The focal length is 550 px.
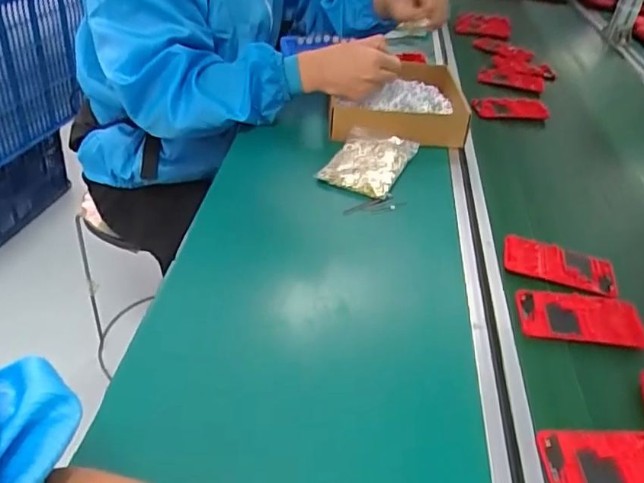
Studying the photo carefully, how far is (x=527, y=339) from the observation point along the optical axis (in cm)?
52.3

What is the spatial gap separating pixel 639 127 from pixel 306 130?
0.884 metres

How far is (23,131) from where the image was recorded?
1.473 m

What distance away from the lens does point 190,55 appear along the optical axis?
32.44 inches

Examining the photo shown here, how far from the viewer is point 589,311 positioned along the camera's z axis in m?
0.546

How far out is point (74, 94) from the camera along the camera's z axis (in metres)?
1.459

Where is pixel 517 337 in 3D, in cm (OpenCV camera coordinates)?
(18.9, 9.2, 52.4)

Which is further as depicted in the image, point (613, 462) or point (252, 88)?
point (252, 88)

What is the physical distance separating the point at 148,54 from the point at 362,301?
47.0cm

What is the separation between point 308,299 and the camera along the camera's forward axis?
2.879 ft

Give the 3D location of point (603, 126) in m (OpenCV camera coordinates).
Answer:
(0.644, -0.264, 1.228)

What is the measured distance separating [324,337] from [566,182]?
80.0cm

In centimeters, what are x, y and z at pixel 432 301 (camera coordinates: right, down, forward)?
(17.2, 9.3, 84.7)

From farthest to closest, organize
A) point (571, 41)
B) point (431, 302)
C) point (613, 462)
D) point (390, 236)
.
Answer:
point (571, 41)
point (431, 302)
point (390, 236)
point (613, 462)

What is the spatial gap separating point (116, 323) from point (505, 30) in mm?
1375

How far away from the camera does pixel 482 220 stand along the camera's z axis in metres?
0.639

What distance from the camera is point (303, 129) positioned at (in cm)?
85.3

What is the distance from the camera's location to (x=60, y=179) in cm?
193.2

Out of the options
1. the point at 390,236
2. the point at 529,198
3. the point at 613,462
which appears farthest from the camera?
the point at 529,198

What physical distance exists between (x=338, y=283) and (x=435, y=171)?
0.750 ft

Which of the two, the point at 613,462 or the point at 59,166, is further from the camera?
the point at 59,166

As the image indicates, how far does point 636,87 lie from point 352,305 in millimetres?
794

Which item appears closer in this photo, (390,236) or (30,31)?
(390,236)
